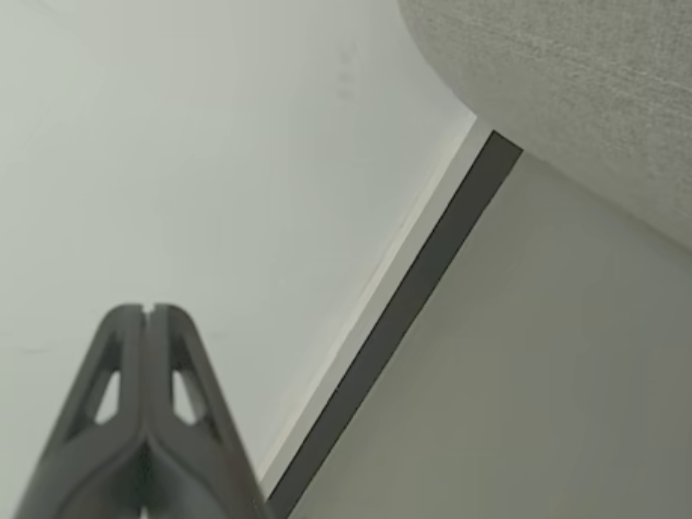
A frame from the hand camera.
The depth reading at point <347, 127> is 707 millimeters.
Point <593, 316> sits 681 millimeters from the camera.
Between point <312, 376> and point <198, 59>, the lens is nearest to point <198, 59>.
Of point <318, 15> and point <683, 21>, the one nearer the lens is point <683, 21>.
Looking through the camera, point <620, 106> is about 272 millimeters away.
